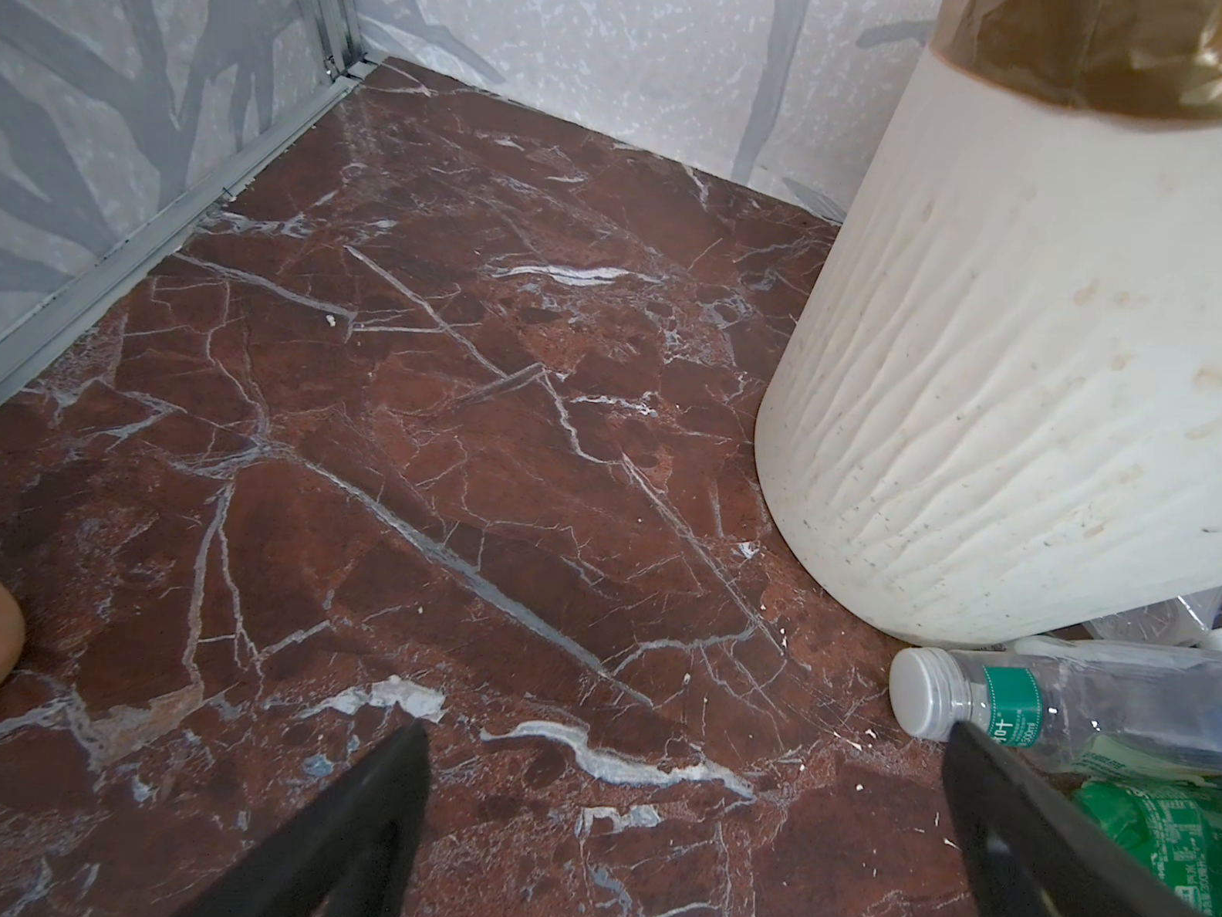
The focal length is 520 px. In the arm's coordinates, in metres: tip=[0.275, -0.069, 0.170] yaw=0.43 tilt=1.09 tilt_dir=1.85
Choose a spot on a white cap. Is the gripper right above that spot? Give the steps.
White cap: pixel (926, 679)
Spot straight below the gripper: (575, 809)
Offset right in the image ≈ 0.156 m
Offset up in the image ≈ 0.048 m
Image right, in the arm's axes = (cos(yaw), sin(yaw)) = (cos(0.43), sin(0.43)) = (0.909, 0.417)
Image up, in the arm's axes = (-sin(yaw), cos(yaw)) = (-0.417, 0.909)
Move = offset right × image right + offset up × image up = 0.156 × (0.909, 0.417) + 0.048 × (-0.417, 0.909) = (0.122, 0.109) m
Target = tip + move = (0.275, -0.069) + (0.122, 0.109) = (0.397, 0.040) m
Distance to move = √(0.122² + 0.109²) = 0.164 m
Lined up (within 0.02 m)? 0.164 ≥ 0.02, so no
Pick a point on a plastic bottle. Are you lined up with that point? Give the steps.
Plastic bottle: pixel (1105, 708)
Spot straight below the gripper: (575, 809)
Offset right in the image ≈ 0.243 m
Offset up in the image ≈ 0.036 m
Image right, in the arm's axes = (cos(yaw), sin(yaw)) = (cos(0.43), sin(0.43)) = (0.909, 0.417)
Image up, in the arm's axes = (-sin(yaw), cos(yaw)) = (-0.417, 0.909)
Move = offset right × image right + offset up × image up = 0.243 × (0.909, 0.417) + 0.036 × (-0.417, 0.909) = (0.206, 0.134) m
Target = tip + move = (0.275, -0.069) + (0.206, 0.134) = (0.481, 0.065) m
Distance to move = √(0.206² + 0.134²) = 0.246 m
Lined up (within 0.02 m)? 0.246 ≥ 0.02, so no
